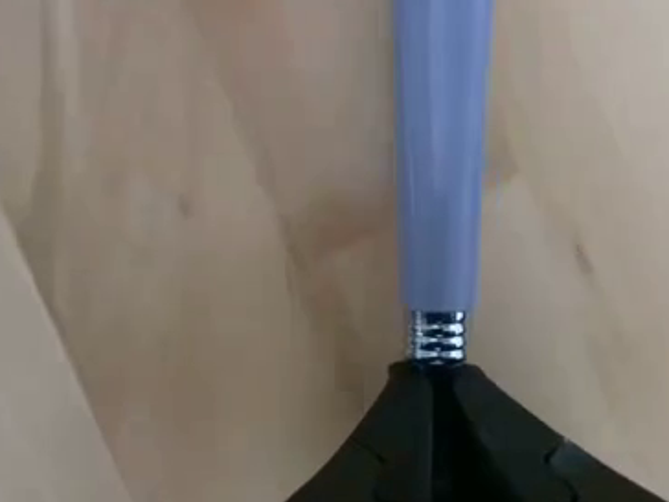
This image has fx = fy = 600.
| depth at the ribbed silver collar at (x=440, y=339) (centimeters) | 10.6 |
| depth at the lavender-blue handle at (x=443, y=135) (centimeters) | 10.4 |
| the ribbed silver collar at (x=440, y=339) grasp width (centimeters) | 1.0 |
